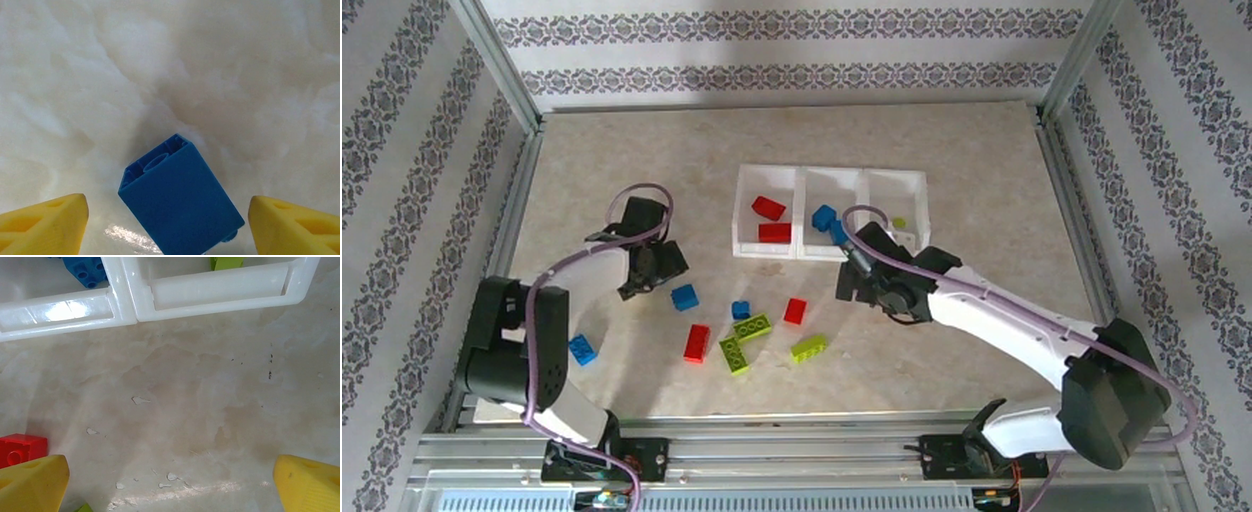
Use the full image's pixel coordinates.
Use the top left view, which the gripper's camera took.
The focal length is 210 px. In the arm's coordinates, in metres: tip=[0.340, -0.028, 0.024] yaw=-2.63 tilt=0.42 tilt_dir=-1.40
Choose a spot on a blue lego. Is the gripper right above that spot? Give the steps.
Blue lego: pixel (178, 205)
Spot straight below the gripper: (168, 205)
Offset right in the image ≈ 0.000 m
Offset up in the image ≈ 0.008 m
Image right, in the arm's axes = (cos(yaw), sin(yaw)) = (cos(-2.63), sin(-2.63)) = (-0.872, -0.490)
Image up, in the arm's axes = (-sin(yaw), cos(yaw)) = (0.490, -0.872)
Move = offset right × image right + offset up × image up = 0.000 × (-0.872, -0.490) + 0.008 × (0.490, -0.872) = (0.004, -0.007) m
New position = tip + move = (0.340, -0.028) + (0.004, -0.007) = (0.344, -0.035) m
Length of the move = √(0.004² + (-0.007)²) = 0.008 m
Lined up (within 0.02 m)? 0.008 < 0.02, so yes
